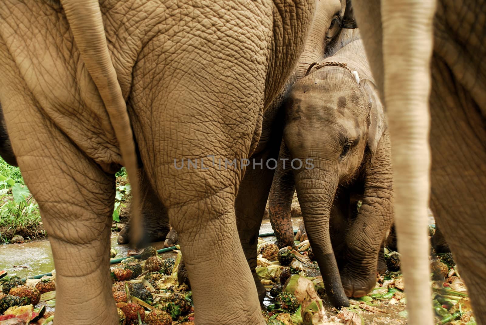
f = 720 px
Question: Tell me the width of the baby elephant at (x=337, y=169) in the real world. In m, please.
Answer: Around 0.513 m

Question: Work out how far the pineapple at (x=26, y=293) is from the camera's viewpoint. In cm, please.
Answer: Around 299.6 cm

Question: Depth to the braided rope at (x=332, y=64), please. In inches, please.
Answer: Around 128.2 in

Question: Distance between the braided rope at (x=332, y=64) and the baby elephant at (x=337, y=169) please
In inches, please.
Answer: Around 19.3 in

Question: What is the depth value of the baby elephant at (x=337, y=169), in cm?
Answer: Around 312.2 cm

